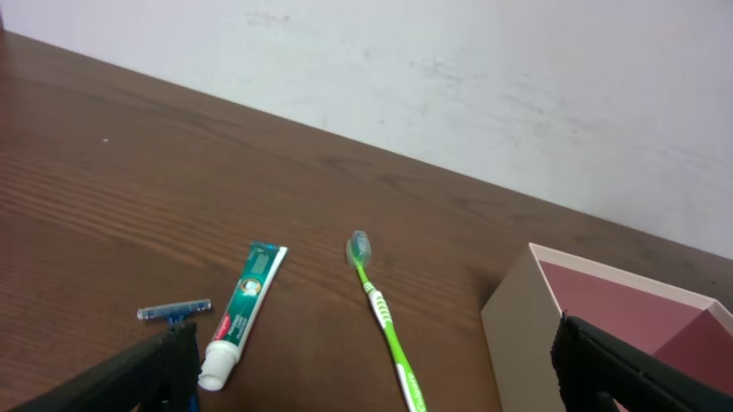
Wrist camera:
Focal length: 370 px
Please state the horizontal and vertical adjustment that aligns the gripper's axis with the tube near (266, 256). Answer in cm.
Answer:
9.0 centimeters to the left / 11.0 centimeters down.
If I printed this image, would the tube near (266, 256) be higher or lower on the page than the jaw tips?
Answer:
Higher.
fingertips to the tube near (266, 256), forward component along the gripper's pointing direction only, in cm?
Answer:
20.2 centimeters.
